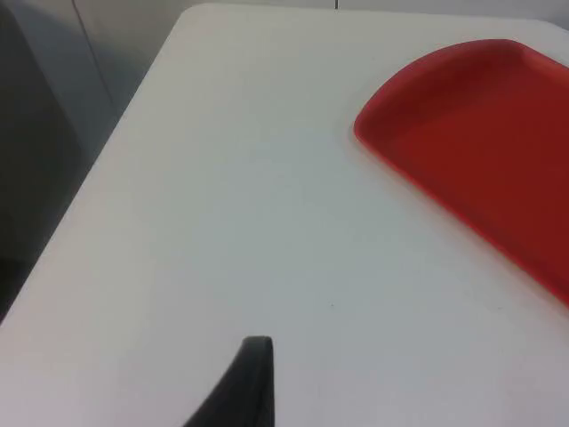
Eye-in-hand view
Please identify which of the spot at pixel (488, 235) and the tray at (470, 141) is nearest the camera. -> the spot at pixel (488, 235)
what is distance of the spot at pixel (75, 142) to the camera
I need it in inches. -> 44.3 in
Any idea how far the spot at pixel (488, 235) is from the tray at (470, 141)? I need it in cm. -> 12.8 cm
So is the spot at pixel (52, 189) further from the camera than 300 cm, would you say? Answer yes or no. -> no
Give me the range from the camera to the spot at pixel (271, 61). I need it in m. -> 0.684 m
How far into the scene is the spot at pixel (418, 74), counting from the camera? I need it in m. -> 0.609 m
